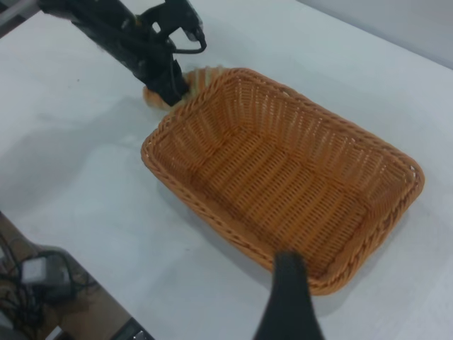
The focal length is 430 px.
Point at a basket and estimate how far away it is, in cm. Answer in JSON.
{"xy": [283, 171], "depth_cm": 57.9}
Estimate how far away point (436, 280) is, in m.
0.500
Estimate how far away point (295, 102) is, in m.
0.545
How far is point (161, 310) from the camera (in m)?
0.519
